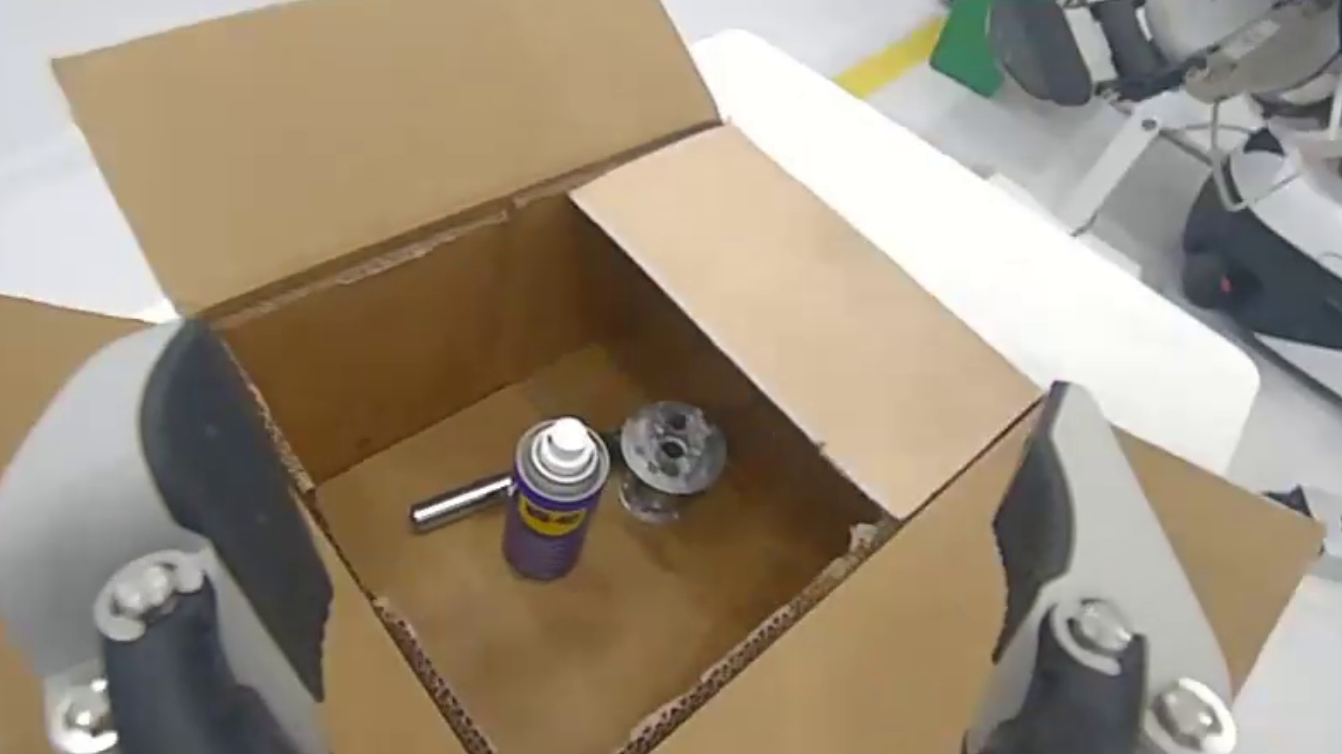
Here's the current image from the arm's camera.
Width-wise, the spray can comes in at 1.7 inches.
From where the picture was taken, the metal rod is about 18.1 inches away.
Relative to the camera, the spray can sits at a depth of 14.8 inches.
